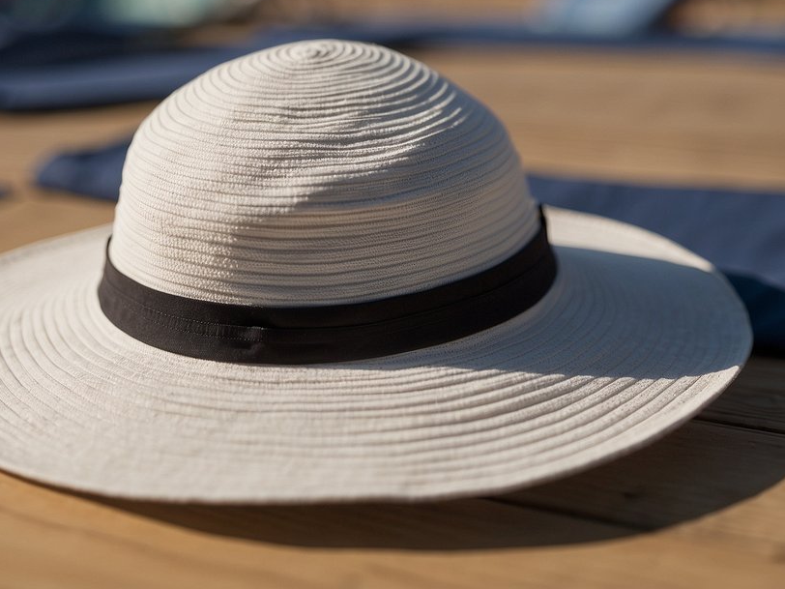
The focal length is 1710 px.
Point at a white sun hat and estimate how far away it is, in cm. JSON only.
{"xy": [319, 309], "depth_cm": 75.5}
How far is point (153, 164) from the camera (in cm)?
79.4
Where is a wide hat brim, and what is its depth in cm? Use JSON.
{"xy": [319, 420], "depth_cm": 73.0}
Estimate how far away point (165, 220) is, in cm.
77.9
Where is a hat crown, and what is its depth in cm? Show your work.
Position in the image: (317, 181)
Edges: (121, 195), (522, 170)
Apparent size = sqrt((522 - 121)**2 + (195 - 170)**2) = 402 px
Physical size ~ 18.2 cm
Distance from the camera = focal length * physical size / apparent size = 1710 * 18.2 / 402 = 77.4 cm
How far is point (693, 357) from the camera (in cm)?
78.8
